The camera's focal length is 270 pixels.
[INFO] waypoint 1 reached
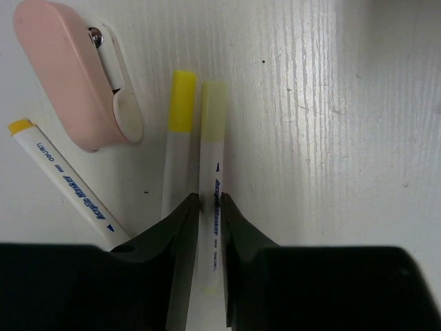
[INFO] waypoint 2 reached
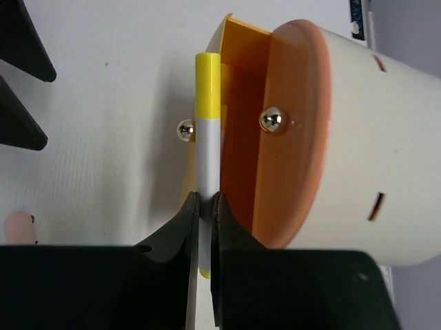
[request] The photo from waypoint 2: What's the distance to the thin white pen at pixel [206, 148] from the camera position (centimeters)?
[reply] 14.2 cm
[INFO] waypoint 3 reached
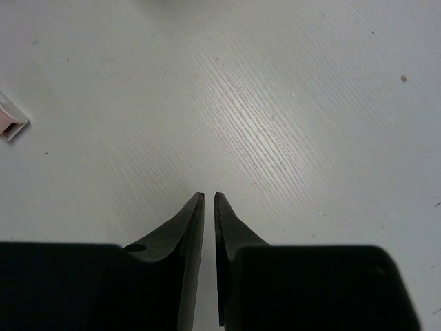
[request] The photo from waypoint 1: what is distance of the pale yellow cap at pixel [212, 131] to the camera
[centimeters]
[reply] 14.4 cm
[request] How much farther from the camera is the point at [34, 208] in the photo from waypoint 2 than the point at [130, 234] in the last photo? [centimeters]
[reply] 6.2 cm
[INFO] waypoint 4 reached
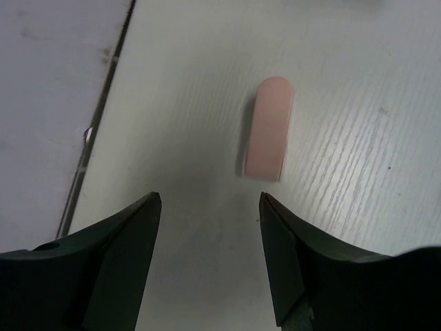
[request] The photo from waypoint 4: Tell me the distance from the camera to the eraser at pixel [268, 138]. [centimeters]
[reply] 16.3 cm
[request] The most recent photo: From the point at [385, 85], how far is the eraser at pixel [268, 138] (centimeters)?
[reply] 9.4 cm
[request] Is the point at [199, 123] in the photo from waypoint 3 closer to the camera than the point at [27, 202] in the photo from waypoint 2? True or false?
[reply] true
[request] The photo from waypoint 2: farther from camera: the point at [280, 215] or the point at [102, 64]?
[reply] the point at [102, 64]
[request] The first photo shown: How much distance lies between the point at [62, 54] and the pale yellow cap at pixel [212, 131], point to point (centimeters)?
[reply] 7.4 cm
